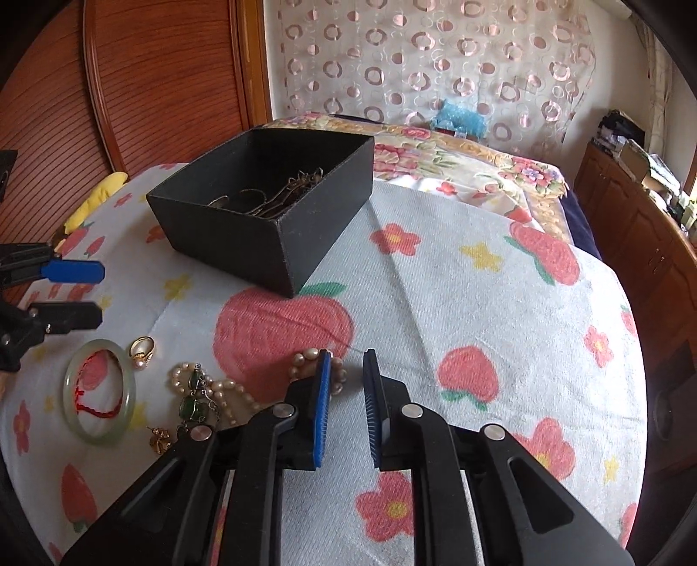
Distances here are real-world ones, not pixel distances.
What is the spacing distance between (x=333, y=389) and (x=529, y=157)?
6.812 feet

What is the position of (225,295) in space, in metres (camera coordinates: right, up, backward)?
(-0.078, -0.001, -0.159)

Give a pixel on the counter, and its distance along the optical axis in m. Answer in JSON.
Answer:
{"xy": [479, 305], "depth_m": 0.151}

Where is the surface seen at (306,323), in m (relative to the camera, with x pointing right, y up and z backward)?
(-0.022, -0.016, -0.146)

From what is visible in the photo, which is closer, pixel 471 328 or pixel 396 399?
pixel 396 399

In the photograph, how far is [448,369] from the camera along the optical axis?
0.416ft

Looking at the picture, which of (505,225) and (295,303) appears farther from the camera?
(505,225)

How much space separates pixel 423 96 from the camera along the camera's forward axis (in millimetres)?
1440

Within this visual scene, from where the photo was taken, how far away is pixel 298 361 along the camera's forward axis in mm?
129

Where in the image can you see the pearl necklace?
(226, 387)

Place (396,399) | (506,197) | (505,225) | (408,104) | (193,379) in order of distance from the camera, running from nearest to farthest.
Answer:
1. (396,399)
2. (193,379)
3. (505,225)
4. (506,197)
5. (408,104)

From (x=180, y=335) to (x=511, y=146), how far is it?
2.062m

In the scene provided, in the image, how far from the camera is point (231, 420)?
0.109 m

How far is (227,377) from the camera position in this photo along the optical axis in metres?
0.125

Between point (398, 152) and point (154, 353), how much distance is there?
3.471 feet

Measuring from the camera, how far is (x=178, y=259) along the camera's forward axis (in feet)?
0.597

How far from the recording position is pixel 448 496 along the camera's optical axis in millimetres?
44

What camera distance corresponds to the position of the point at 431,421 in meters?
0.071

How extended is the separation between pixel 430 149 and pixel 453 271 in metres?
1.031
